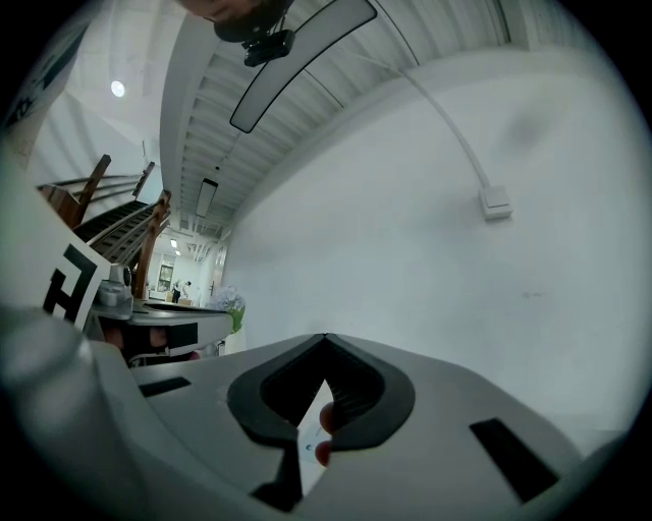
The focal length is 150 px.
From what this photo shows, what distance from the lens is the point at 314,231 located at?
2.704ft

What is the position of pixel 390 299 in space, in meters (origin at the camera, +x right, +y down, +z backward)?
(0.215, 0.135, -0.476)

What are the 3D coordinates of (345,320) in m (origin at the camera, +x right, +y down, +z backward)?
(0.080, 0.242, -0.580)

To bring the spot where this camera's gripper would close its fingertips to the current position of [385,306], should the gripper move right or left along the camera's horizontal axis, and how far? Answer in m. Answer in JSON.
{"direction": "right", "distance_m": 0.208}

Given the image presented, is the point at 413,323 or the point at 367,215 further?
the point at 367,215

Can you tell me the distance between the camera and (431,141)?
1.447ft

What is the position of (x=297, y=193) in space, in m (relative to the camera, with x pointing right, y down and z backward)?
(-0.197, -0.467, -1.045)

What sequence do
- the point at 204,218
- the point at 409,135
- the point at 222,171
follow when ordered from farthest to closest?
the point at 204,218 > the point at 222,171 > the point at 409,135

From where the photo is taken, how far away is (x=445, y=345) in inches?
12.95

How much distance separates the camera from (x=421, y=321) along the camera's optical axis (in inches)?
15.51

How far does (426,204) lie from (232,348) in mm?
780

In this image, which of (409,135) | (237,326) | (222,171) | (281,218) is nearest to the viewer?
(237,326)

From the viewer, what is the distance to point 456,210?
371 millimetres

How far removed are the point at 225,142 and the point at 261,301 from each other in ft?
5.503

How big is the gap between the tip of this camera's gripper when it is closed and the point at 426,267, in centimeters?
44.1

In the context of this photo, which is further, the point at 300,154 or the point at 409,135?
the point at 300,154

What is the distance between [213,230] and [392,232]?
13.771 ft

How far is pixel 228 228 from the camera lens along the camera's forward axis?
2716 mm

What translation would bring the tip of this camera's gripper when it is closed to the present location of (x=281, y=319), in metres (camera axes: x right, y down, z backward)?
(-0.262, 0.317, -0.782)

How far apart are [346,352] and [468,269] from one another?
1.487 ft

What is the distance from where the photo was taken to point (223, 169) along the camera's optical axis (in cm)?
162.1

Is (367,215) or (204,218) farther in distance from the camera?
(204,218)

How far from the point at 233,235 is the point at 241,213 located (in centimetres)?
38.5

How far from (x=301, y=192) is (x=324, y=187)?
0.804ft

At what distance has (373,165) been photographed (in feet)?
2.051

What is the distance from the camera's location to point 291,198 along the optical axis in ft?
3.589

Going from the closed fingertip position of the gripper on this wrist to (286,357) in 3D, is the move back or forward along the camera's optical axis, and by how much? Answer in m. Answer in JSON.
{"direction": "back", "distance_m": 0.030}
